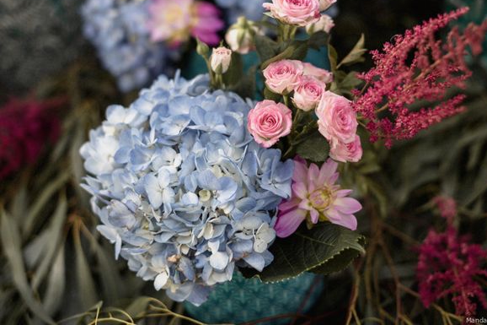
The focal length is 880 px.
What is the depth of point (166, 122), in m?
0.71
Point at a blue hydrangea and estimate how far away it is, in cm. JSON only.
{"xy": [185, 186], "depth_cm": 68.6}
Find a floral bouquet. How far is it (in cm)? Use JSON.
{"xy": [270, 149], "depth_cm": 70.3}
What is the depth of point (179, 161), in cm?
70.0
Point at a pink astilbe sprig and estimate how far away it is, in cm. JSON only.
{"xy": [419, 78], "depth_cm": 69.1}
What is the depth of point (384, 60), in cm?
68.1
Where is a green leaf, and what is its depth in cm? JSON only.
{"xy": [311, 251], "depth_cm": 71.4}
